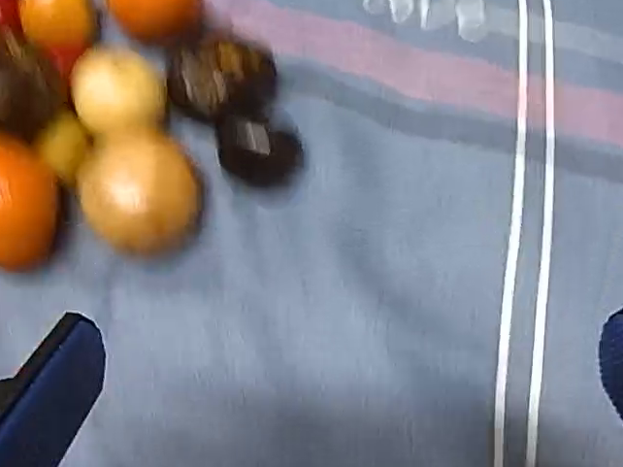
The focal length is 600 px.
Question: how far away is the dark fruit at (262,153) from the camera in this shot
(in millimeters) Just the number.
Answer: 216

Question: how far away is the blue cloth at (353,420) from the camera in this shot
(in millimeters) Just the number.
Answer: 179

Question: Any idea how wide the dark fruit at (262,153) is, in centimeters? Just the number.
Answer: 3.2

